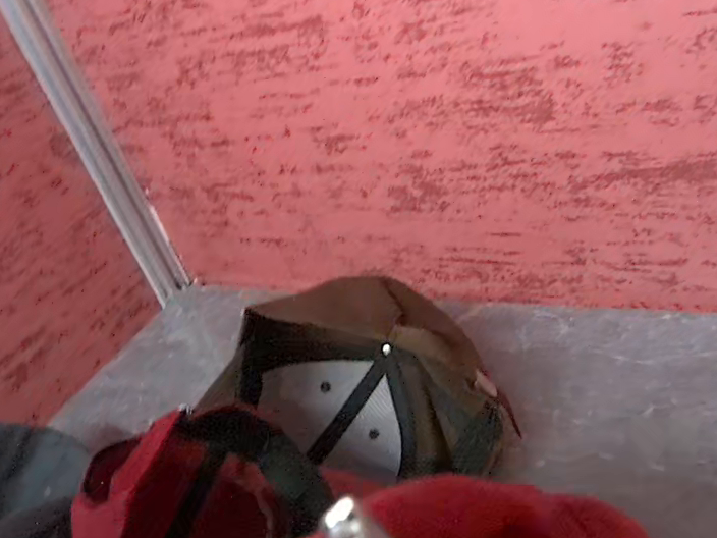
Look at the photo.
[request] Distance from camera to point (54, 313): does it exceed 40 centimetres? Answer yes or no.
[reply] Yes
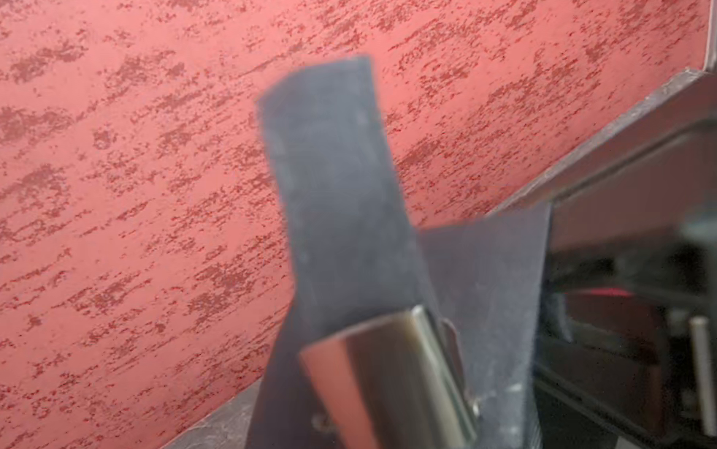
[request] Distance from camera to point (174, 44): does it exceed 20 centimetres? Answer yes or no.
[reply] Yes
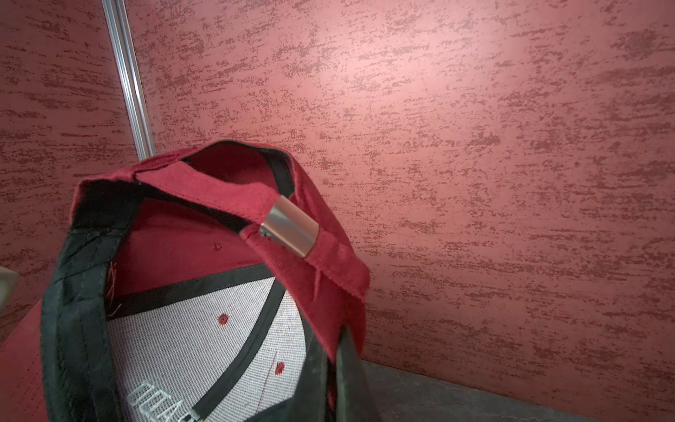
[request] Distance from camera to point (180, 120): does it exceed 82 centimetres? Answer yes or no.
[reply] No
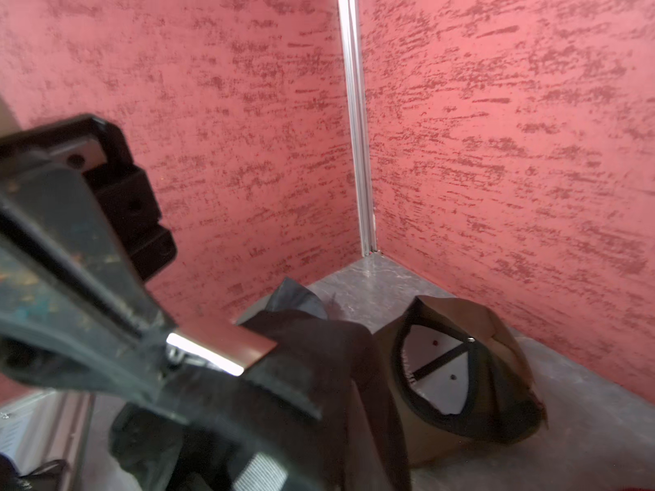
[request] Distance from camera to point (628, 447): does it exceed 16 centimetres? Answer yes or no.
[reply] Yes
